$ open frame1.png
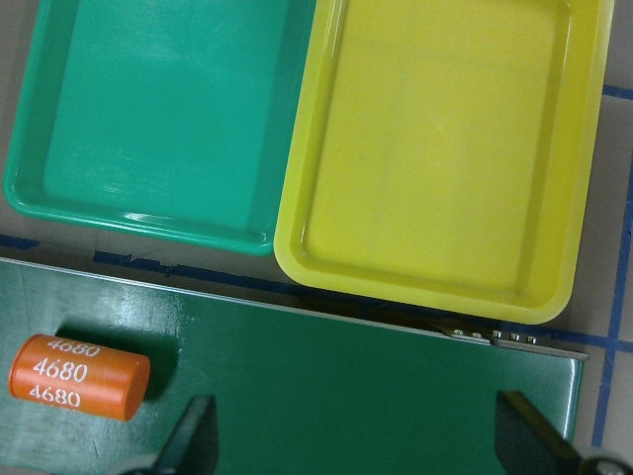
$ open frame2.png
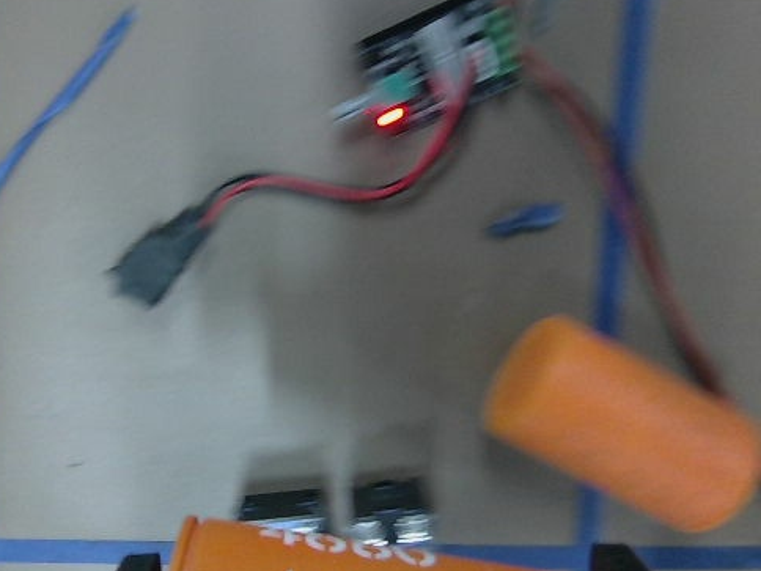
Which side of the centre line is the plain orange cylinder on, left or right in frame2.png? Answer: Right
